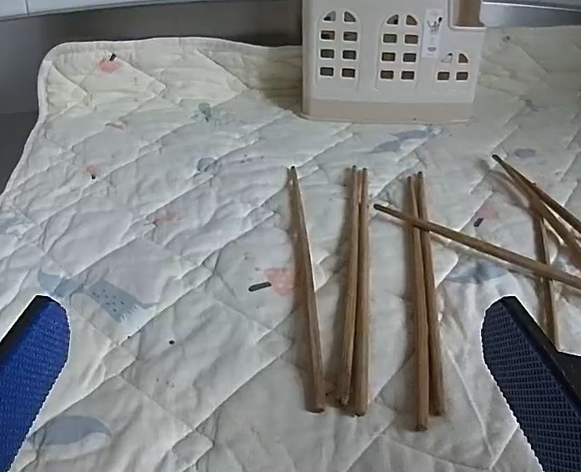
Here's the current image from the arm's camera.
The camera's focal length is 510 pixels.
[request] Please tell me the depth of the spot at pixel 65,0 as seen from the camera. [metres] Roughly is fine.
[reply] Approximately 0.52 m
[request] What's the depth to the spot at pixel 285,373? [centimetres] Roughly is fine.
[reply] Approximately 27 cm
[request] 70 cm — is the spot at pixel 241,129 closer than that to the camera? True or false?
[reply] True
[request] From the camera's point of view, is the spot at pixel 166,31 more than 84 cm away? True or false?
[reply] False
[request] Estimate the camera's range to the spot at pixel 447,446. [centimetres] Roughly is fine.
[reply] Approximately 23 cm
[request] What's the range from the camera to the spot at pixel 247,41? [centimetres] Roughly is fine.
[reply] Approximately 56 cm
